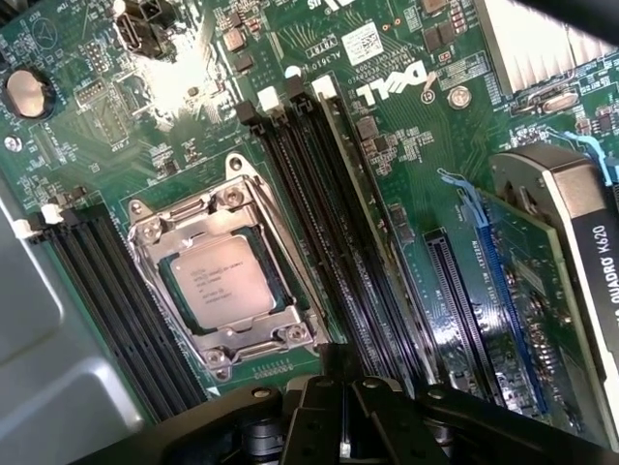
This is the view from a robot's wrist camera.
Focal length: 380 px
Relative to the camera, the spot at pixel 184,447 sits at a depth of 3in.
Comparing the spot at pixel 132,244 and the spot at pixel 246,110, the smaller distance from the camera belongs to the spot at pixel 246,110.
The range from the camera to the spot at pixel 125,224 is 7in.
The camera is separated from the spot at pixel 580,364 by 4in.
